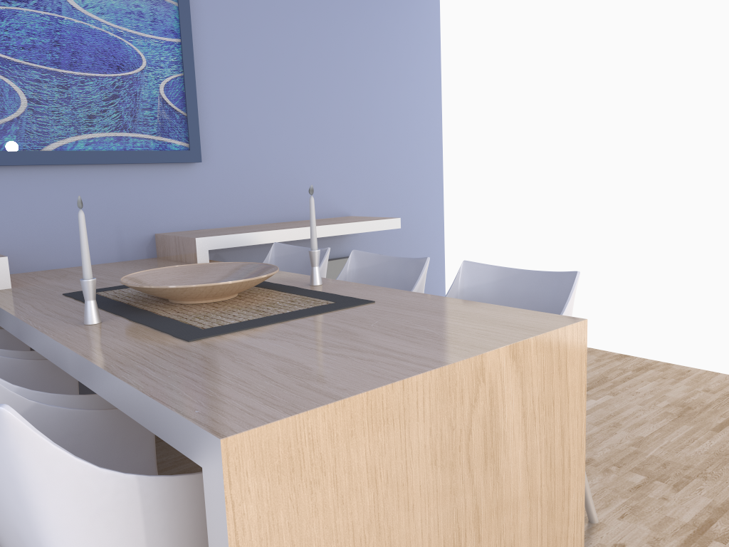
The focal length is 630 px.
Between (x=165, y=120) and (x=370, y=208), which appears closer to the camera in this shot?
(x=165, y=120)

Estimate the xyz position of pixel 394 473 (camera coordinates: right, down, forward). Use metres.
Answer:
(0.06, 0.37, 1.16)

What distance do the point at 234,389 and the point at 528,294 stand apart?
1.17m

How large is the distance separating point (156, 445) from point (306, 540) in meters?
1.83

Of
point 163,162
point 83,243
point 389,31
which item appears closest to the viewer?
point 83,243

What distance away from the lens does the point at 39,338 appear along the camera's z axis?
1.67m

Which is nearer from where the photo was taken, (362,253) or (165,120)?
(362,253)

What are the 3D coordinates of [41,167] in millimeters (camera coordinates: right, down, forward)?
(-1459, -478, 2853)

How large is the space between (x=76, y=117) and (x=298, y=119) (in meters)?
1.28

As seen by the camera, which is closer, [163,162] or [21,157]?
[21,157]

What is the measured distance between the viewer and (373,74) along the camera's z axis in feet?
13.4

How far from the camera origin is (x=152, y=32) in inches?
120

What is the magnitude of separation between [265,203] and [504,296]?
193cm

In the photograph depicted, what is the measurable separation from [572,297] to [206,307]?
1068 millimetres

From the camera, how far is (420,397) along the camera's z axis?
119 centimetres

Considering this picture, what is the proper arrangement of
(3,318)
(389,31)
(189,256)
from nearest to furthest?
(3,318) < (189,256) < (389,31)

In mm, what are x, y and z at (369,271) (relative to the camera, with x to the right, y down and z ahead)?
(19, -10, 2561)

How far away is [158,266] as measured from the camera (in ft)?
9.42

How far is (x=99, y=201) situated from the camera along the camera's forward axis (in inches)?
119

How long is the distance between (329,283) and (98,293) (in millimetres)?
804

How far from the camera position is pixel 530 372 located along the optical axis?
141 centimetres

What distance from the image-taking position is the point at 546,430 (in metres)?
1.48

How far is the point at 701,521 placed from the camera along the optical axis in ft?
6.37
